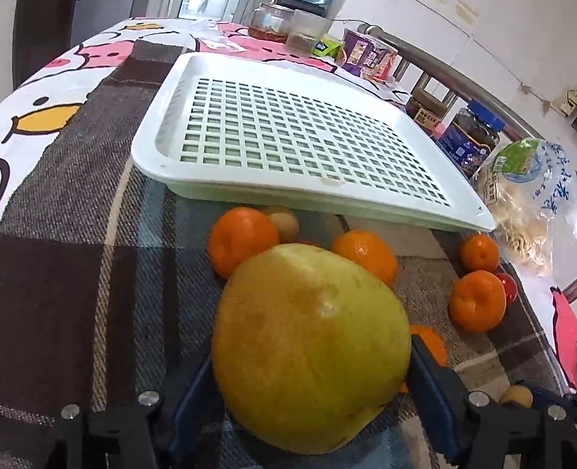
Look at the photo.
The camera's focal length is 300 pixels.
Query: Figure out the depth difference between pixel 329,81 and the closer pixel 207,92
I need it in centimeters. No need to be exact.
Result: about 8 centimetres
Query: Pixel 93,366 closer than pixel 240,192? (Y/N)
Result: Y
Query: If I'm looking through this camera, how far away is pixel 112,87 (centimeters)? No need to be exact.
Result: about 25 centimetres
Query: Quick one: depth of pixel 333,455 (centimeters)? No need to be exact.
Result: about 10 centimetres
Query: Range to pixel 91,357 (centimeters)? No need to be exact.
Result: about 10 centimetres
